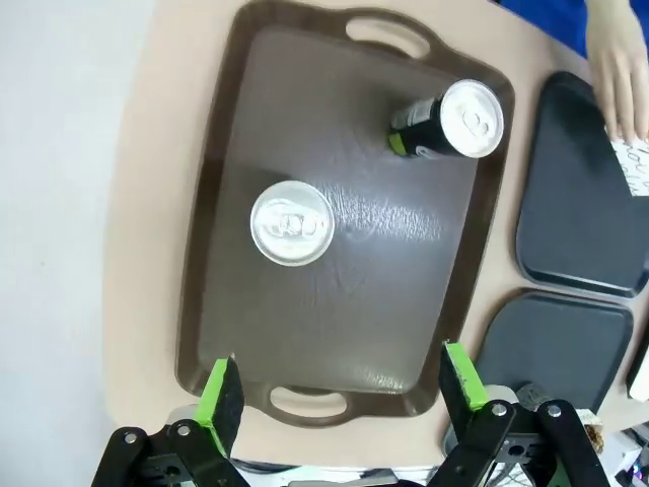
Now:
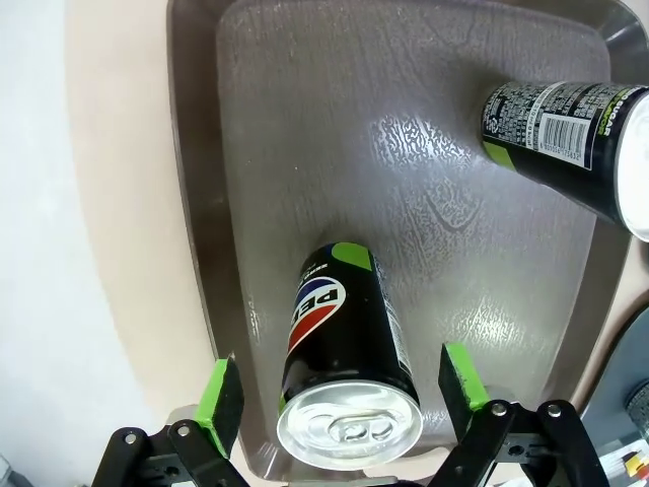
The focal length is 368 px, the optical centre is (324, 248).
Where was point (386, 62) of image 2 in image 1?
[342, 83]
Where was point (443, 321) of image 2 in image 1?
[350, 259]
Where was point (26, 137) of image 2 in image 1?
[97, 64]
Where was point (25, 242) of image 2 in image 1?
[57, 140]
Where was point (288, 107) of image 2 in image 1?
[281, 94]
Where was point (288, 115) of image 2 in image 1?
[280, 98]
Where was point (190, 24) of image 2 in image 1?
[243, 31]
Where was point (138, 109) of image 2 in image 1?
[189, 71]
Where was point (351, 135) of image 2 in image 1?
[312, 119]
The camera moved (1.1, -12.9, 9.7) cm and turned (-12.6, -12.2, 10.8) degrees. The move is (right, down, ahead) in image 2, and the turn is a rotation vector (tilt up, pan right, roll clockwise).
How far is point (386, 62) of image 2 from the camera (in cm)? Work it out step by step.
Same point in image 1: (342, 83)
Lens distortion: too large to triangulate
Depth by eye ≈ 17.7 cm
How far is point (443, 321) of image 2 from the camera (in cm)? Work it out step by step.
Same point in image 1: (350, 259)
Lens distortion: small
With the camera's turn undone = (350, 259) rotated by (12.6, 12.2, -10.8) degrees = (426, 163)
Parallax in y = 163 - 321 = -158 px
Pixels from centre = 163 - 248 = -85 px
Depth = (focal length * move down - pixels from centre * move ahead) / parallax = (368 * (-12.9) - (-85) * 9.7) / (-158) = (-4747.2 - (-824.5)) / (-158) = -3922.7 / (-158) = 24.8 cm
